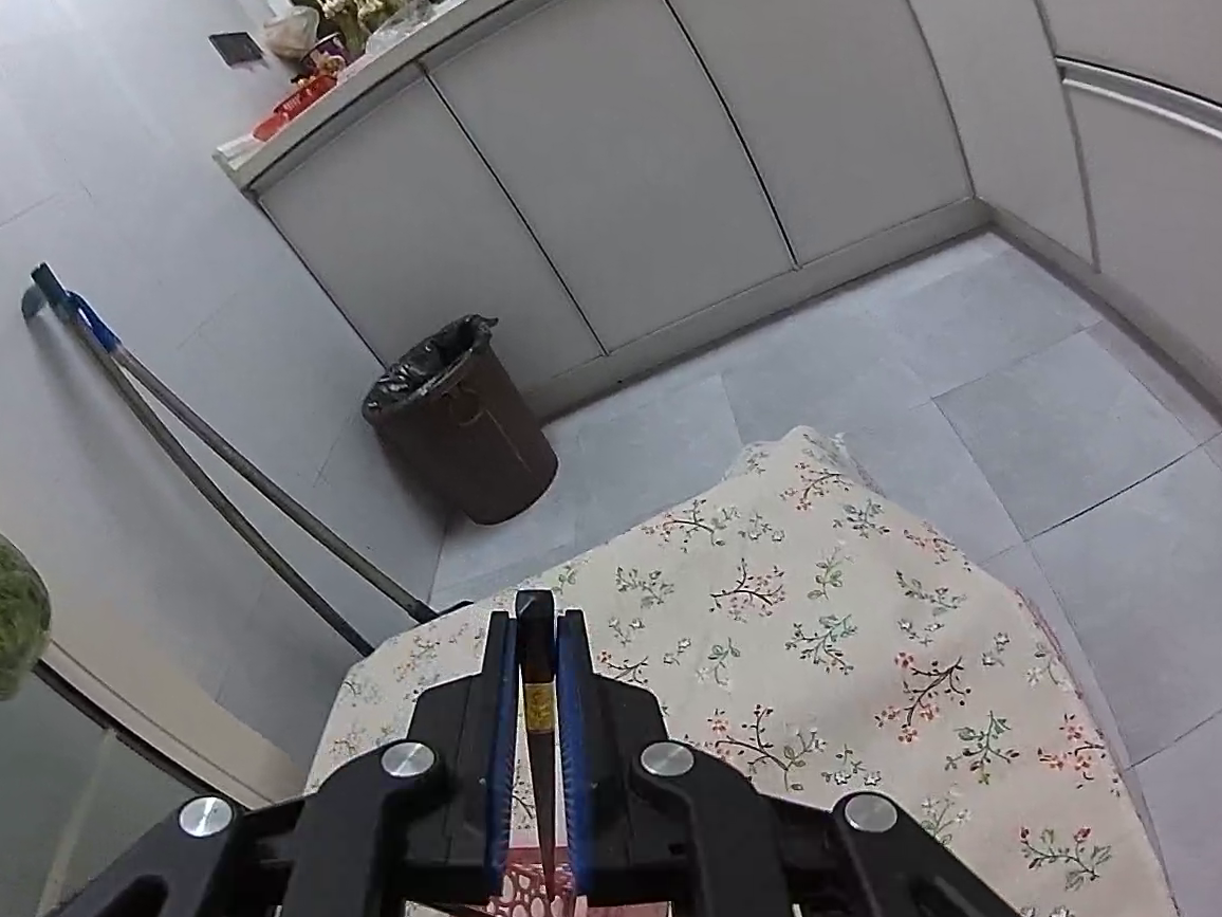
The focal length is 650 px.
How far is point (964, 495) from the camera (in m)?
0.682
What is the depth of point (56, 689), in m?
0.407
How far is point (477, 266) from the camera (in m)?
1.147
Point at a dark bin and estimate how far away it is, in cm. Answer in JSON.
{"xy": [446, 406], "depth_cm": 103.9}
